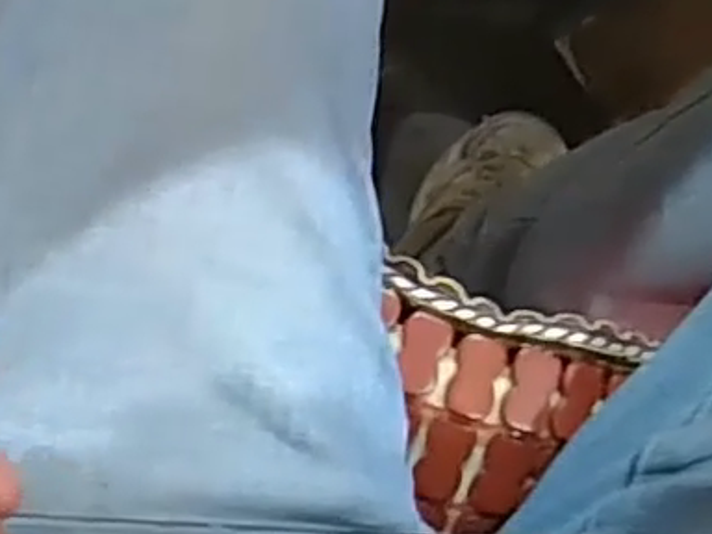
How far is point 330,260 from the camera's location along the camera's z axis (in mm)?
315

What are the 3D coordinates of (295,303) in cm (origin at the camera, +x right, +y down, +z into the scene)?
(-1.7, 1.0, 30.7)

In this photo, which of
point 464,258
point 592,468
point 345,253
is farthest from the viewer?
point 464,258

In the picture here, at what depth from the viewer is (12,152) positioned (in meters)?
0.290

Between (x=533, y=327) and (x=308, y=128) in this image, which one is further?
(x=533, y=327)

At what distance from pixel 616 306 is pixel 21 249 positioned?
29.1 centimetres

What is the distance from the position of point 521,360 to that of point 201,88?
0.523ft

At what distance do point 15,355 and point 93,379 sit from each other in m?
0.024

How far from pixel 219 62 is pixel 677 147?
0.234 m

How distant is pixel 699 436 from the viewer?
0.337 metres

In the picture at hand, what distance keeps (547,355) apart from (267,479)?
5.16 inches

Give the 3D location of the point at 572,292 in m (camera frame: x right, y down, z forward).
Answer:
(0.101, 0.012, 0.529)

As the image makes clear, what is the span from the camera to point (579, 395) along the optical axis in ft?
1.285

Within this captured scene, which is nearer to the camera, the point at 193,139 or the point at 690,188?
the point at 193,139

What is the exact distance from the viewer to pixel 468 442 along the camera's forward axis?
0.386 metres

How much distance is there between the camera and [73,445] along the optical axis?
11.18 inches

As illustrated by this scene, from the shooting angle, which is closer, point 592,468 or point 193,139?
point 193,139

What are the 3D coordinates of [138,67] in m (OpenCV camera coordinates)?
(-0.057, -0.052, 0.288)

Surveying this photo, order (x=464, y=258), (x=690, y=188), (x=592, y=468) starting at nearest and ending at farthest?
(x=592, y=468), (x=690, y=188), (x=464, y=258)

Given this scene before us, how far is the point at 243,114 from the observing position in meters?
0.296

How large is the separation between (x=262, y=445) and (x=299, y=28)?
4.52 inches

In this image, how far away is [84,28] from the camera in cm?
28.7

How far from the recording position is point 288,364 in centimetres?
30.6
